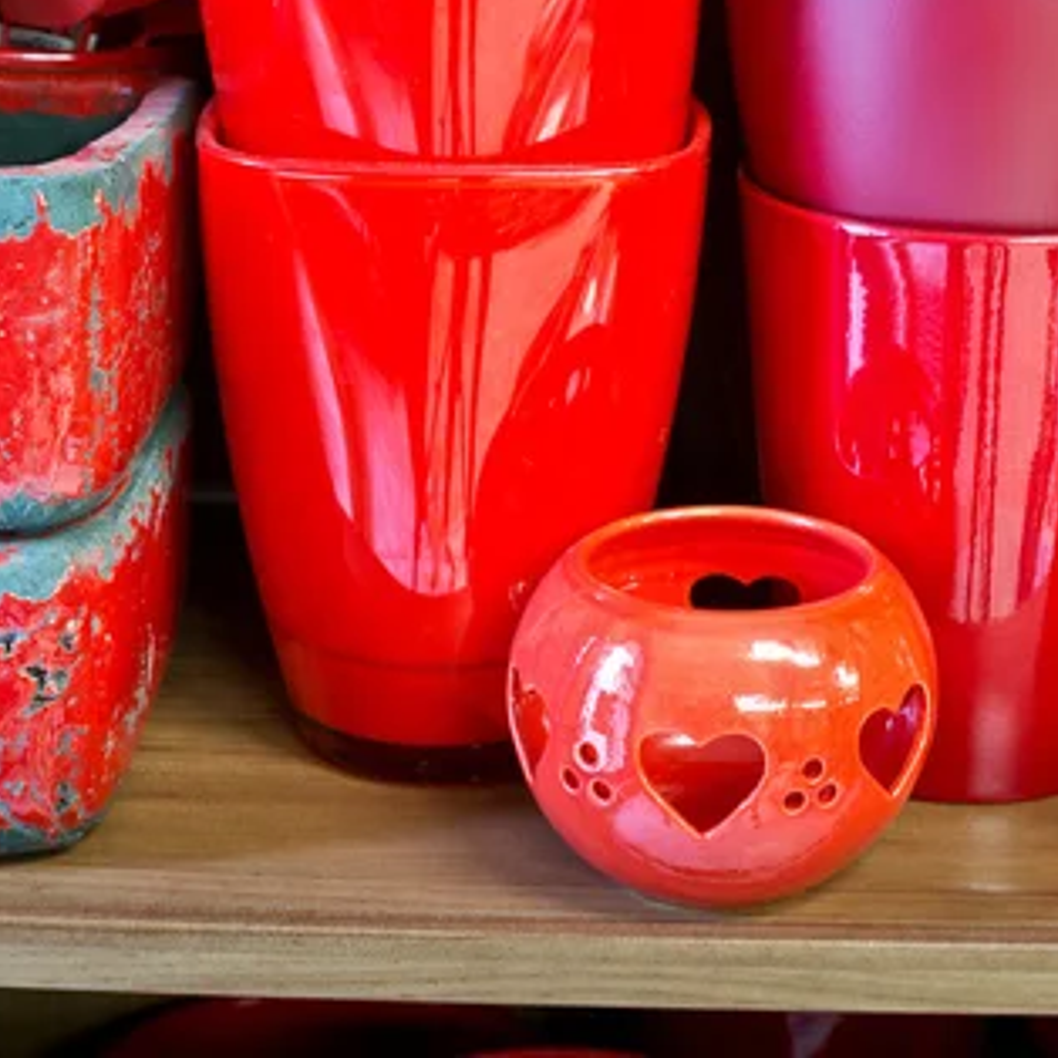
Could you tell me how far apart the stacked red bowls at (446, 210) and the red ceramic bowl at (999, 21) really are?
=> 14.2 centimeters
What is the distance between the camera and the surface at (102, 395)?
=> 93.9 centimeters
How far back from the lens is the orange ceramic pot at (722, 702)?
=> 89.6 centimeters
